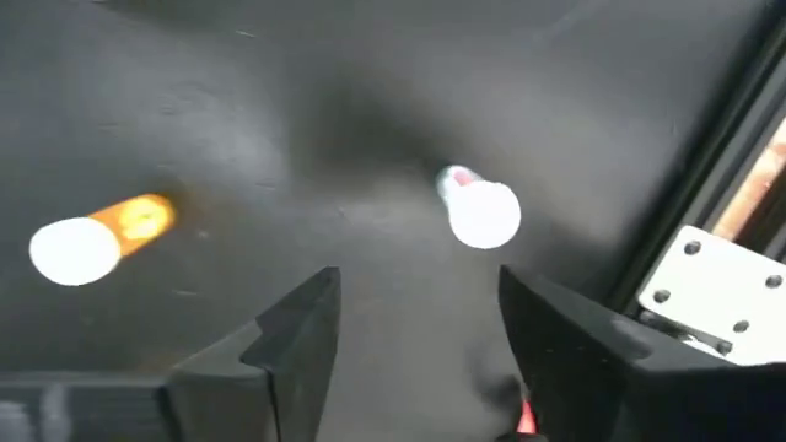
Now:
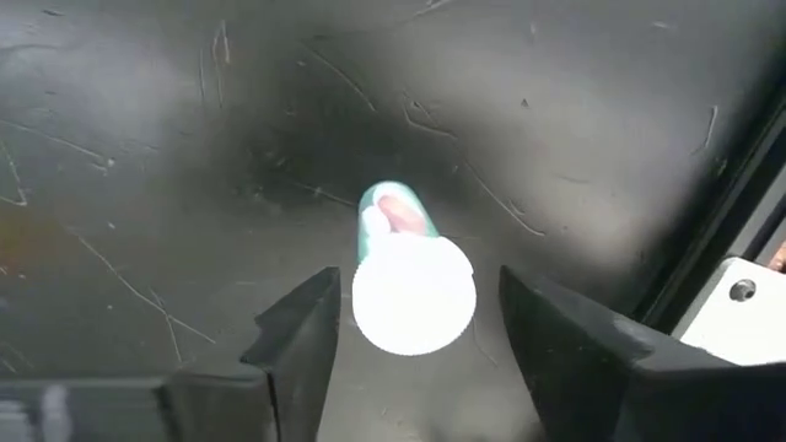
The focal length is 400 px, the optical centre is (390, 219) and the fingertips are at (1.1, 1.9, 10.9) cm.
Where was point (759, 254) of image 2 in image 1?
[705, 223]
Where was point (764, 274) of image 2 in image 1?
[709, 238]
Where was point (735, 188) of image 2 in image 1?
[691, 179]
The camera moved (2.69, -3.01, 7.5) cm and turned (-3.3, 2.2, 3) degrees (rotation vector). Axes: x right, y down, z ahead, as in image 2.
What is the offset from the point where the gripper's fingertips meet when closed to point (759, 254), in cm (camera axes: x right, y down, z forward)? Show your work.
Match in image 1: (705, 223)
Lens distortion: small
Without the rotation = (705, 223) rotated by (3.3, -2.2, -3) degrees = (681, 184)
Shift in x = 681 - 759 = -78 px
Pixels from centre = 681 - 390 = 291 px
Depth = (focal length * move right - pixels from centre * move ahead) / shift = (400 * 2.69 - 291 * 7.5) / (-78) = (1076 - 2182.5) / (-78) = -1106.5 / (-78) = 14.2 cm
Right of the camera ~ 13.3 cm
Down from the camera ~ 1.3 cm
From the fingertips = (right, down, depth) - fingertips = (13.3, 1.3, 14.2) - (1.1, 1.9, 10.9) = (12.2, -0.6, 3.3) cm
Between the fingers? no
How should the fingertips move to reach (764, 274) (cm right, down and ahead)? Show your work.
Match in image 1: (709, 238)
Lens distortion: small
Without the rotation = (709, 238) rotated by (3.3, -2.2, -3) degrees = (685, 199)
Shift in x = 685 - 764 = -79 px
Pixels from centre = 685 - 390 = 295 px
Depth = (focal length * move right - pixels from centre * move ahead) / shift = (400 * 2.69 - 295 * 7.5) / (-79) = (1076 - 2212.5) / (-79) = -1136.5 / (-79) = 14.4 cm
Right of the camera ~ 13.7 cm
Down from the camera ~ 2.0 cm
From the fingertips = (right, down, depth) - fingertips = (13.7, 2.0, 14.4) - (1.1, 1.9, 10.9) = (12.6, 0.1, 3.5) cm
Between the fingers? no
